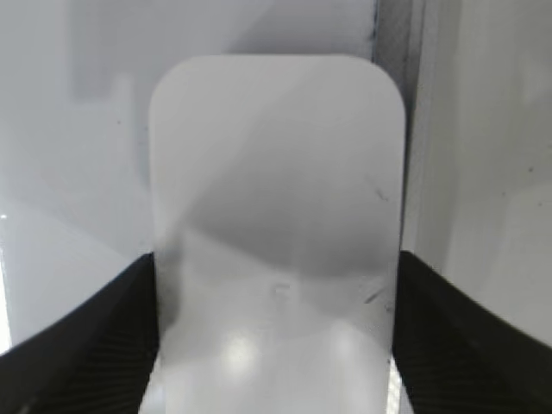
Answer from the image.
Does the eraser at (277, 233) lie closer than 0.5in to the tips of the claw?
no
